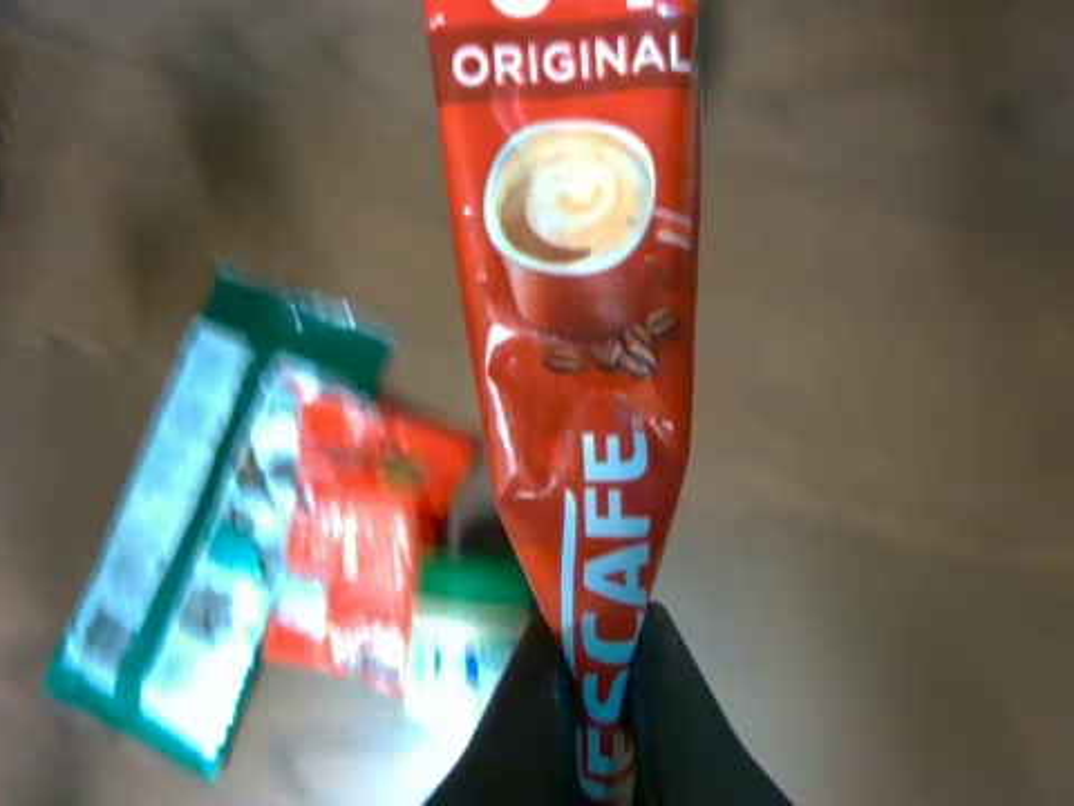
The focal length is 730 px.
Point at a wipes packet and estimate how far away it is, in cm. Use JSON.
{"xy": [155, 659], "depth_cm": 46.2}
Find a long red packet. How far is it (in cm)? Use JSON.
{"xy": [569, 86], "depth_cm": 6.2}
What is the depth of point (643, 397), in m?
0.065
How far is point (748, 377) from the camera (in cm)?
43.4
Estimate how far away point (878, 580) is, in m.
0.410
